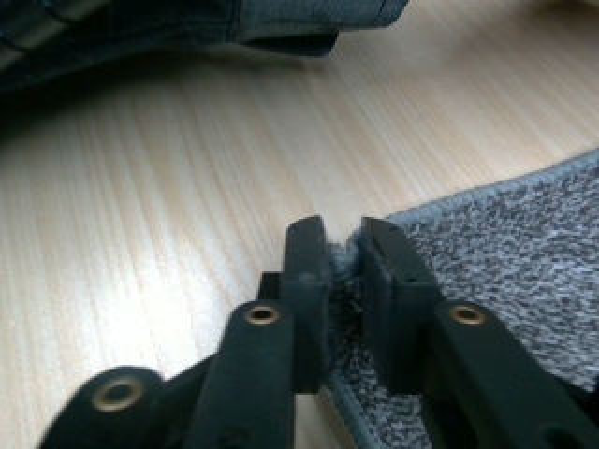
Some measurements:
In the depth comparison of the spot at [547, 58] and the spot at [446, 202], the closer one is the spot at [446, 202].
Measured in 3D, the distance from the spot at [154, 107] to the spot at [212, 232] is 5.4 cm.
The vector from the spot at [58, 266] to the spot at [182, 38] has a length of 7.7 cm.
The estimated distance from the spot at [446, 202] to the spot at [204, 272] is 7.6 cm.
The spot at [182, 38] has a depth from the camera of 12.4 cm.
